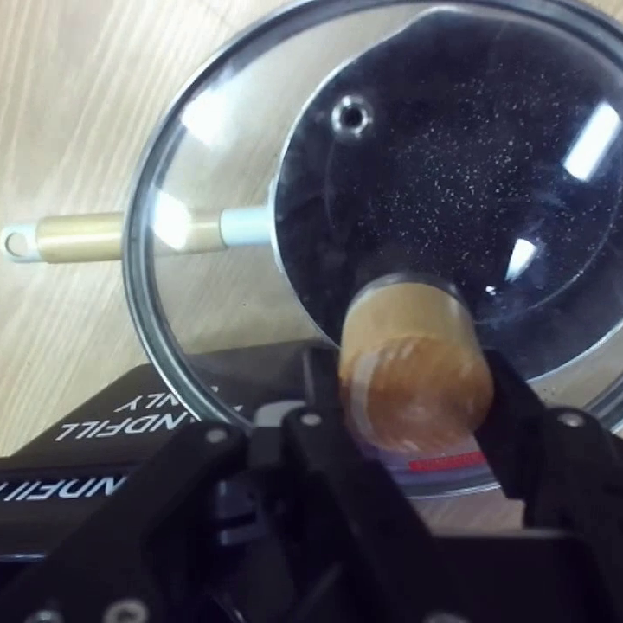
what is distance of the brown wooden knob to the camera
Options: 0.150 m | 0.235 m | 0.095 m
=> 0.150 m
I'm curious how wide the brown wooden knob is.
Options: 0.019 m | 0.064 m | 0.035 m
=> 0.035 m
